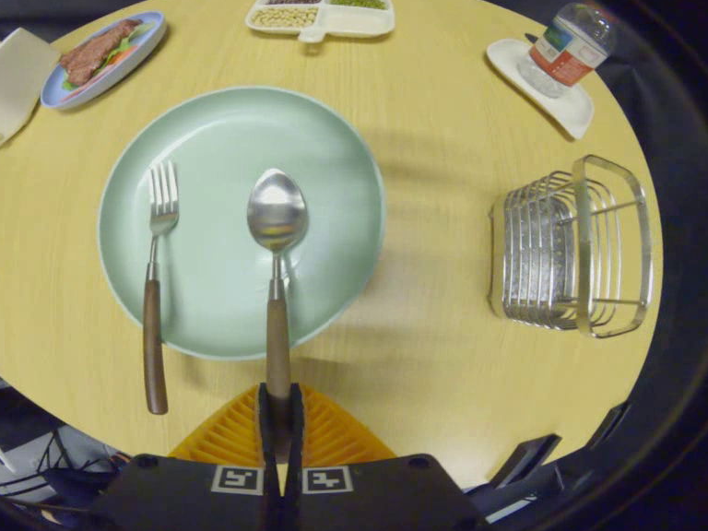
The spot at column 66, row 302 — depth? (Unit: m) It's about 0.16 metres away.
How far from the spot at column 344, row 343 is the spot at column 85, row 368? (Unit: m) Estimated: 0.23 metres.
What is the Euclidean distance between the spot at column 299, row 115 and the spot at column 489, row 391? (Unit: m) Around 0.26 metres, point to point.
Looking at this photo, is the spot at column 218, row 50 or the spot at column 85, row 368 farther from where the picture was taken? The spot at column 218, row 50 is the more distant one.
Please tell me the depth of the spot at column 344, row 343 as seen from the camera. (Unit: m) Roughly 0.18 metres from the viewpoint.
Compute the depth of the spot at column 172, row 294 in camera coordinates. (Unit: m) It's about 0.17 metres away.
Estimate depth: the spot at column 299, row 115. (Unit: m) Roughly 0.17 metres from the viewpoint.
